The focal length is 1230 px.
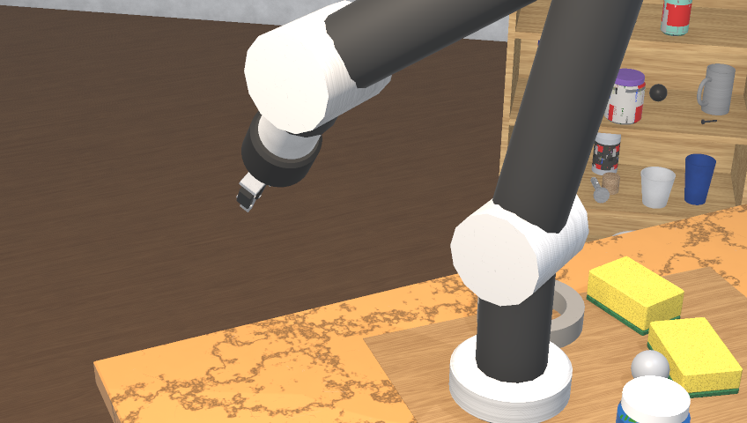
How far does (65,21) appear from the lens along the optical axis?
4782 mm

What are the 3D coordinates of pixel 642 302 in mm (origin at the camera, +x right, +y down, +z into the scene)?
(282, 96, 1289)

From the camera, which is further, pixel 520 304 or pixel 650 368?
pixel 650 368

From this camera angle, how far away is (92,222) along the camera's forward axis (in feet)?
11.034

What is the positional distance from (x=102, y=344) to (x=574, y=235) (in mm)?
1930

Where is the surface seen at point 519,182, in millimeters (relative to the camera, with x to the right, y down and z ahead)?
(126, -25, 1067)

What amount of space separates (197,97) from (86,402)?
1.678 metres

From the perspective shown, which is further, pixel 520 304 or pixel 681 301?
pixel 681 301

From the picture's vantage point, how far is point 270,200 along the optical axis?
3.485 m

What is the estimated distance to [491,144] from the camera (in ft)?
12.543

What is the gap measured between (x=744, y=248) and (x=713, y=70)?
1556 millimetres

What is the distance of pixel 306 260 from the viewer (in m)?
3.194

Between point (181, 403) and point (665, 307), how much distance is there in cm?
51.4

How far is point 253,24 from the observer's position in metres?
4.773

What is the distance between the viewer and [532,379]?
1171 mm

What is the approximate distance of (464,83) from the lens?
4263 mm

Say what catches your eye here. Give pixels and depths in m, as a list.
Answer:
- sponge (633, 294): 1.302 m

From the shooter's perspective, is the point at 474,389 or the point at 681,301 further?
the point at 681,301
